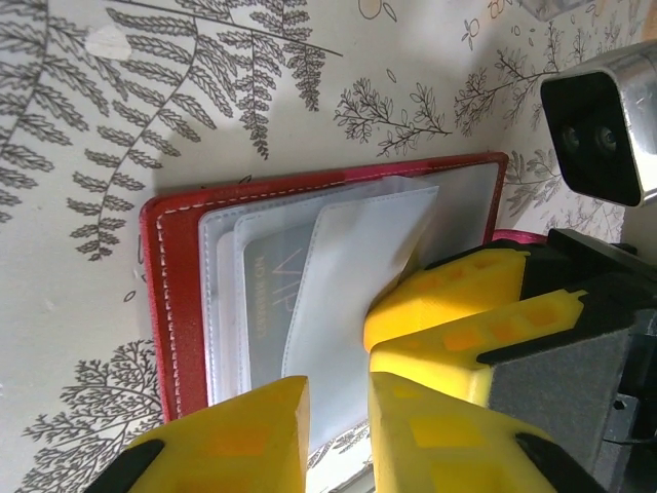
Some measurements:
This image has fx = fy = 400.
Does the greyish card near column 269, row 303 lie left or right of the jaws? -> Left
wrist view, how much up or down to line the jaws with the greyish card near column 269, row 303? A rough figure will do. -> 7 millimeters up
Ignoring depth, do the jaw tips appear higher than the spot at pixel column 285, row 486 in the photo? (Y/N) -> Y
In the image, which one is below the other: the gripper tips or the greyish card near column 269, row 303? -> The gripper tips
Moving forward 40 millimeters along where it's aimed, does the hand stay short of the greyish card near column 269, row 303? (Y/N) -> N
